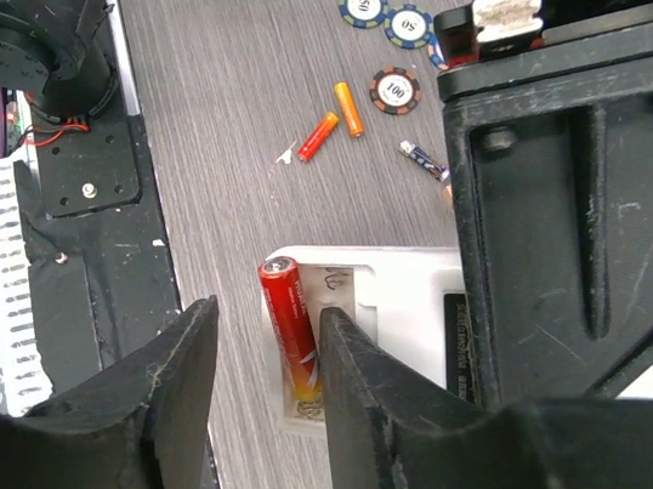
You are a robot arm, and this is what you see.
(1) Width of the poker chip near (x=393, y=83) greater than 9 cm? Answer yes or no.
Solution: no
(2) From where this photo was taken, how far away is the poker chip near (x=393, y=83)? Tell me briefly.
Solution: 41.1 cm.
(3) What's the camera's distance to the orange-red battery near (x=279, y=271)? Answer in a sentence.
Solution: I'd estimate 13.0 cm.
